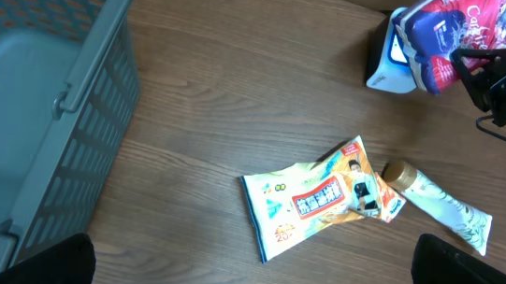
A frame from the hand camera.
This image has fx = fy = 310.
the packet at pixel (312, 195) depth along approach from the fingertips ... 317 millimetres
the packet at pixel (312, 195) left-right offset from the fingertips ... 100 millimetres to the right
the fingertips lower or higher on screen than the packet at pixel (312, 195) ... lower
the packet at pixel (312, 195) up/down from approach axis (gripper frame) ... 207 millimetres down
